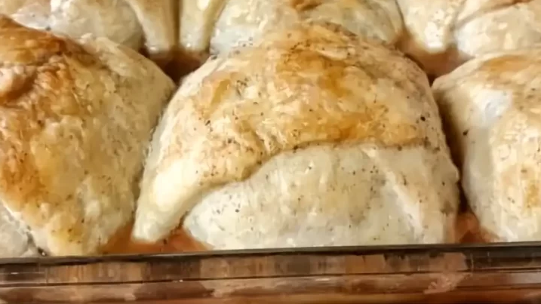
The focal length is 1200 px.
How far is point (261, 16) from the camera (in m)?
0.469
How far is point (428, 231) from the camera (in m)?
0.381
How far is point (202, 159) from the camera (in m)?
0.382
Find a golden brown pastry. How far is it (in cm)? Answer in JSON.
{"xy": [302, 148], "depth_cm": 37.9}
